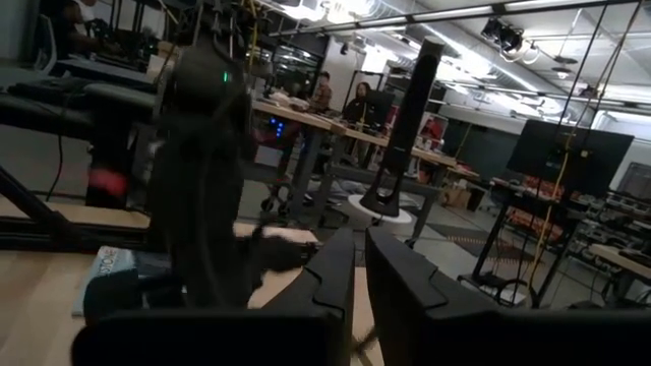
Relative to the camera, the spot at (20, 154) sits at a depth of 241 cm.
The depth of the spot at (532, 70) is 474 cm.
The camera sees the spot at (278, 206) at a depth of 309 cm.
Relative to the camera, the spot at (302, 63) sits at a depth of 516 cm.
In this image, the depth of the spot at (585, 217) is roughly 212 cm.
